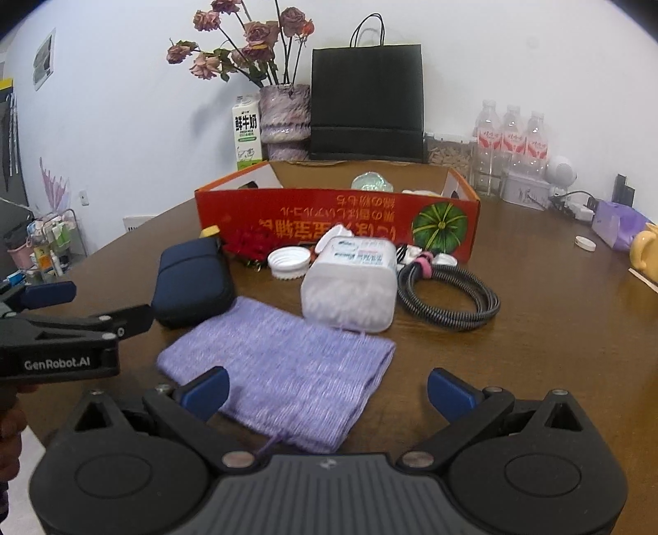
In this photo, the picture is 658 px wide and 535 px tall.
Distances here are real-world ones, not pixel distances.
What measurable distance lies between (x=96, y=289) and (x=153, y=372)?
199 millimetres

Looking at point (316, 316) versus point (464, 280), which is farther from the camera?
point (464, 280)

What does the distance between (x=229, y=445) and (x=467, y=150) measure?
68.0 centimetres

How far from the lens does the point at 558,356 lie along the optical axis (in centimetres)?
18.6

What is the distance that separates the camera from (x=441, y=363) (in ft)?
0.636

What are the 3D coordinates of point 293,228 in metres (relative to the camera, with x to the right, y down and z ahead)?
(-0.040, -0.077, 0.335)

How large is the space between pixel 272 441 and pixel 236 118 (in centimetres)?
78.9

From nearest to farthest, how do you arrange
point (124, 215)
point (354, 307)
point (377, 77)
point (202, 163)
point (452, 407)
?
1. point (452, 407)
2. point (354, 307)
3. point (377, 77)
4. point (202, 163)
5. point (124, 215)

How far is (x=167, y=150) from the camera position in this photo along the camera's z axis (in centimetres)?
90.5

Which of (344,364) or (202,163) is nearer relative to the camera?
(344,364)

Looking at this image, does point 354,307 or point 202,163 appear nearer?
point 354,307

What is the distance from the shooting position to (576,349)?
0.190 metres

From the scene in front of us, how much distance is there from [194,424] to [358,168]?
1.652ft

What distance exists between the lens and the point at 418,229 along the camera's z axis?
30.2 cm

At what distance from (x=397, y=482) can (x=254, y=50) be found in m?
0.722

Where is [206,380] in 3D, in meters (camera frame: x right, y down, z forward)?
(-0.047, 0.032, 0.108)

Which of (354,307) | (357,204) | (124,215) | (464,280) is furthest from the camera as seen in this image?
(124,215)

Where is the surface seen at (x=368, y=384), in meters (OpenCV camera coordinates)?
(0.023, 0.052, 0.176)

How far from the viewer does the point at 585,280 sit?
0.919 feet

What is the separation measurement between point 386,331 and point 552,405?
0.511 ft

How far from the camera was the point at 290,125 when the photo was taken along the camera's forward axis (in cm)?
63.8

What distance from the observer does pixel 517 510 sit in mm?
36

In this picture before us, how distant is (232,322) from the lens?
228 mm
